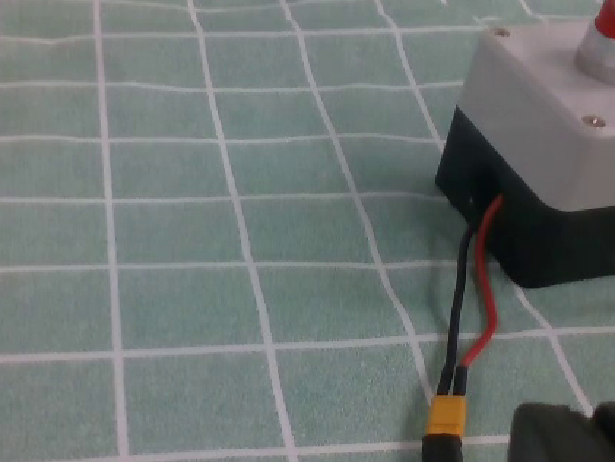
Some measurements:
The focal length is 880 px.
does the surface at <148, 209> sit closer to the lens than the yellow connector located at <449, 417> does No.
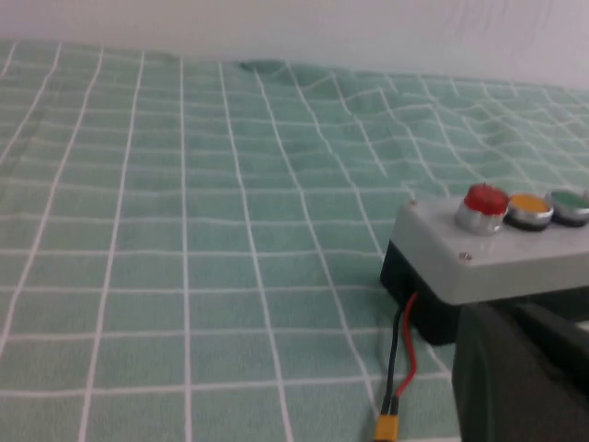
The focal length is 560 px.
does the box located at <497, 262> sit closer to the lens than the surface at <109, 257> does Yes.
